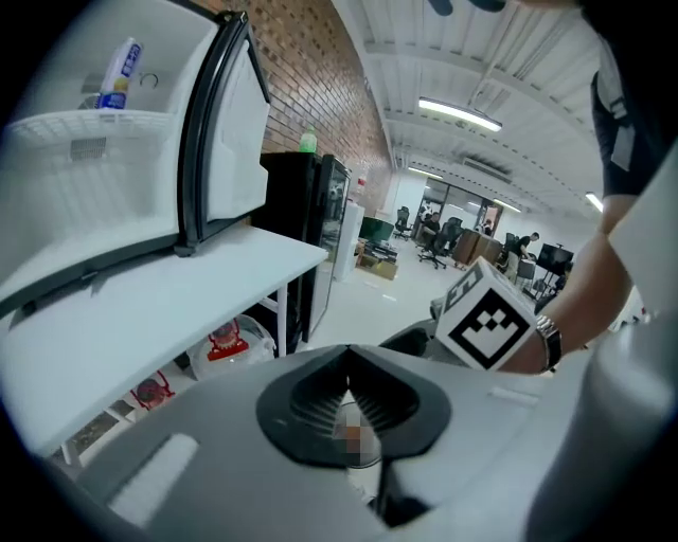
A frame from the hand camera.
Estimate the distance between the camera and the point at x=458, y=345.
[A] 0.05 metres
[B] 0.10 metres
B
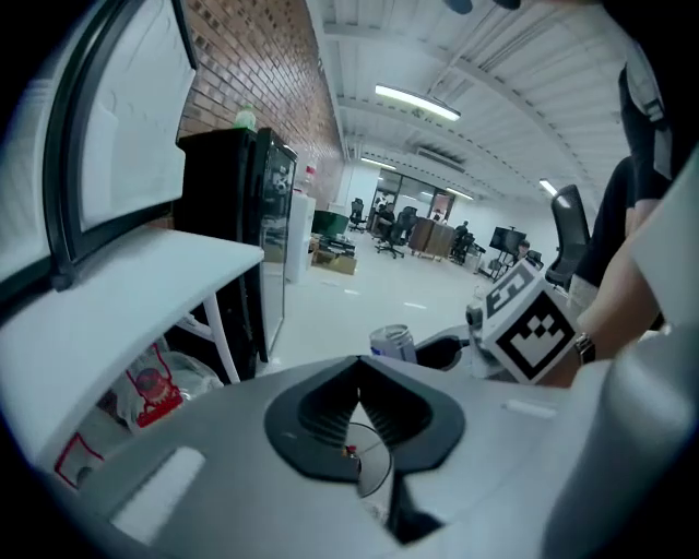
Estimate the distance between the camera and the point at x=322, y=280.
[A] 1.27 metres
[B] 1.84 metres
B
